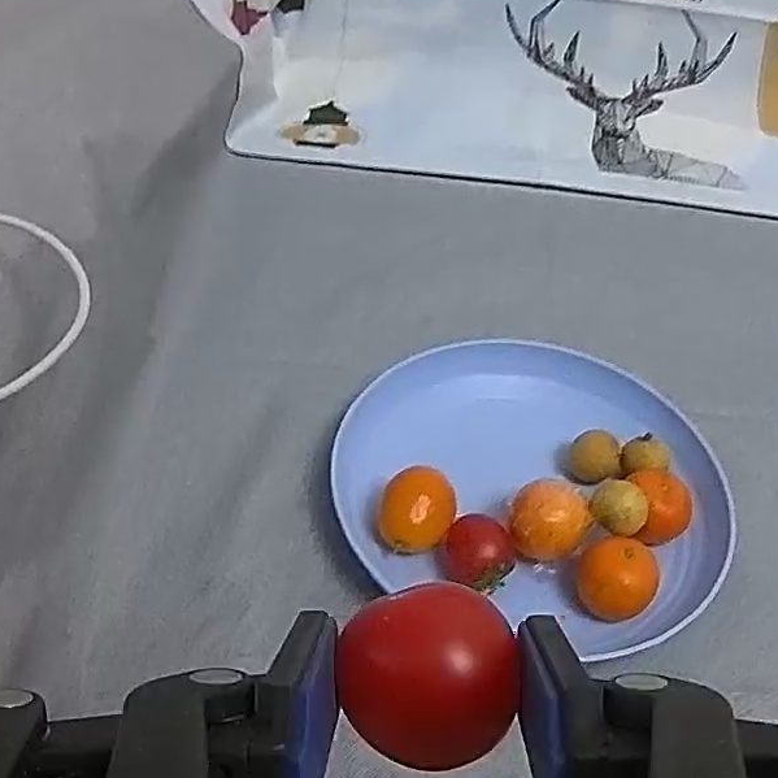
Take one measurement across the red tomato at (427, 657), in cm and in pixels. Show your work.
True span ≈ 2.7 cm
Endpoints: (427, 583), (427, 769)
Span in the image = 769 - 583 = 186 px
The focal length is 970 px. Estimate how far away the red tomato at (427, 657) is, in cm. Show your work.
Distance from the camera = focal length · true span / span in the image = 970 · 2.7 / 186 = 14.1 cm
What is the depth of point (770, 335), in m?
0.589
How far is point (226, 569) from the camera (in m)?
0.420
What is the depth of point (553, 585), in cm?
43.2
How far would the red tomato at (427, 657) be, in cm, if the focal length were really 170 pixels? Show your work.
Distance from the camera = focal length · true span / span in the image = 170 · 2.7 / 186 = 2.5 cm
